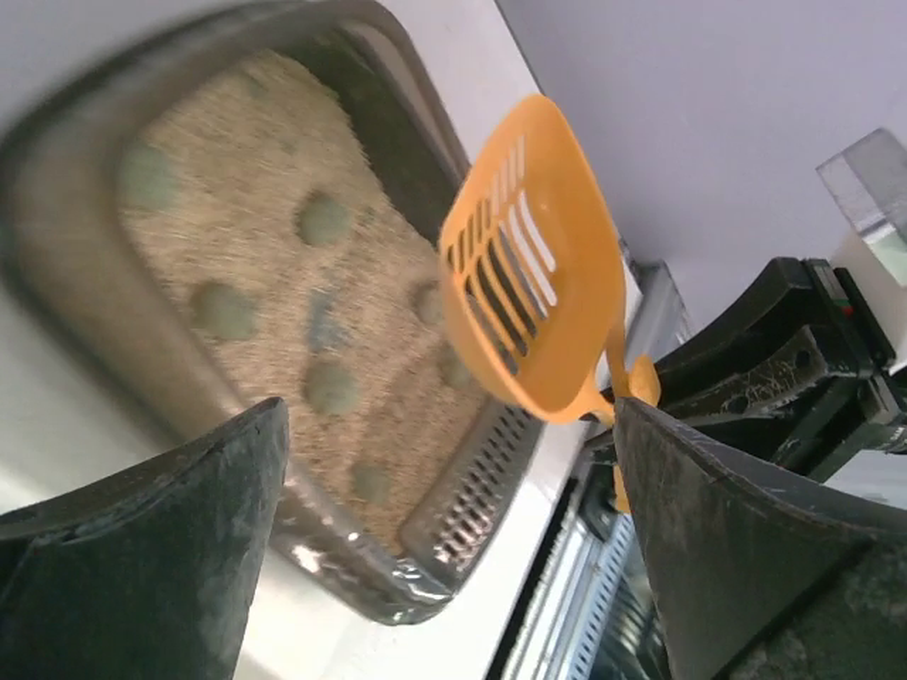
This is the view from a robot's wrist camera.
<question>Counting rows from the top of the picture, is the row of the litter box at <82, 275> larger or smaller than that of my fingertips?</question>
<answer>smaller</answer>
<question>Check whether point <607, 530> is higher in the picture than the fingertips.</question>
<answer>no</answer>
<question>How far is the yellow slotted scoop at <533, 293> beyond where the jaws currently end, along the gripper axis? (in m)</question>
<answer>0.094 meters</answer>
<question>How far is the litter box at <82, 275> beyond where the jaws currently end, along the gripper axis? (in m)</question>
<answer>0.071 meters</answer>
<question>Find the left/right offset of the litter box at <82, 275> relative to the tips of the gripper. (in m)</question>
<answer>left 0.140 meters</answer>
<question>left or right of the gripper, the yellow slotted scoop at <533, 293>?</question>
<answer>right</answer>
